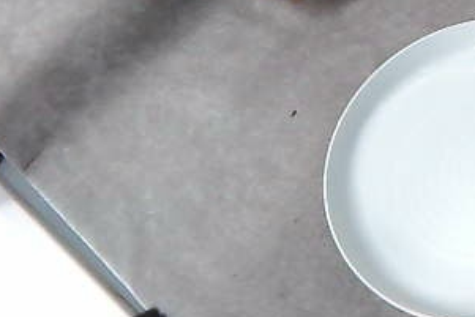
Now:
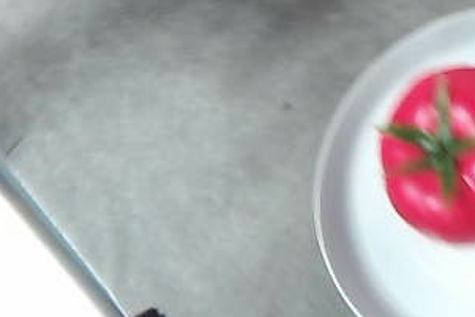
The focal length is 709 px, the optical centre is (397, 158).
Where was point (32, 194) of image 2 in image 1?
[50, 200]
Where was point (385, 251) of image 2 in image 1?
[388, 231]
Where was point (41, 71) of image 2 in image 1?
[60, 91]
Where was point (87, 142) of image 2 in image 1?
[105, 151]
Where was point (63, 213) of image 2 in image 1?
[81, 216]
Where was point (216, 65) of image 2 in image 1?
[228, 79]
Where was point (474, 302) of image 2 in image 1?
[469, 270]
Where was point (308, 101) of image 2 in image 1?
[314, 107]
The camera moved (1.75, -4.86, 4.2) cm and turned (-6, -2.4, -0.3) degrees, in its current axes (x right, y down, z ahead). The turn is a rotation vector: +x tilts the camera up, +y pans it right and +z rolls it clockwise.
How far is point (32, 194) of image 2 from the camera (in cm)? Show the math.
In image 1: (50, 200)
Lens distortion: small
Corrected for the turn = (50, 200) rotated by (6, 2.4, 0.3) degrees = (86, 124)
Shift in y = 124 − 194 = -70 px
Pixels from centre = 124 − 158 = -34 px
Depth = (focal length × move down − pixels from centre × move ahead) ÷ shift = (709 × (-4.86) − (-34) × 4.2) ÷ (-70) = (-3445.74 − (-142.8)) ÷ (-70) = -3302.94 ÷ (-70) = 47.2 cm
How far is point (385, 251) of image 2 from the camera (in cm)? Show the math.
In image 1: (388, 231)
Lens distortion: small
Corrected for the turn = (388, 231) rotated by (6, 2.4, 0.3) degrees = (418, 157)
Shift in y = 157 − 251 = -94 px
Pixels from centre = 157 − 158 = -1 px
Depth = (focal length × move down − pixels from centre × move ahead) ÷ shift = (709 × (-4.86) − (-1) × 4.2) ÷ (-94) = (-3445.74 − (-4.2)) ÷ (-94) = -3441.54 ÷ (-94) = 36.6 cm
